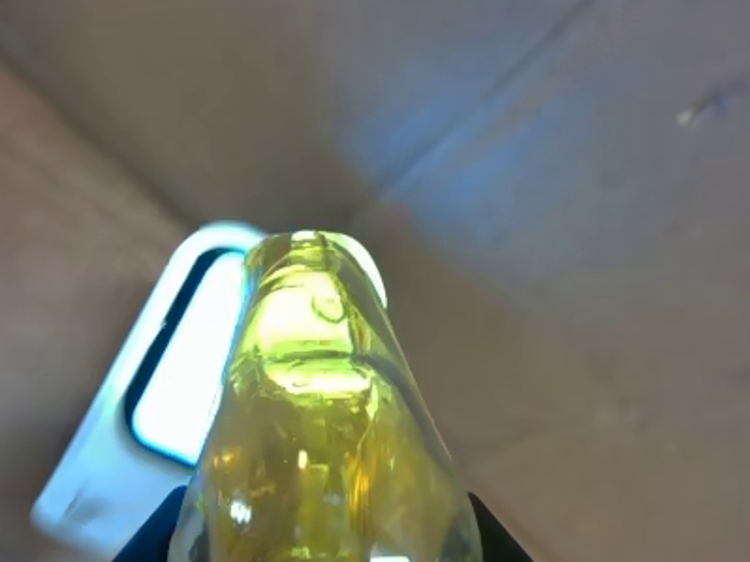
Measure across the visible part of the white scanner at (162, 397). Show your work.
Real span: about 15.0 cm
Edges: (79, 548), (256, 228)
Apparent span = sqrt((256 - 79)^2 + (548 - 228)^2) = 366 px
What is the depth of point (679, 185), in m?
0.193
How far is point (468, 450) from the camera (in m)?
0.346
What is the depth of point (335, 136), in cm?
25.4
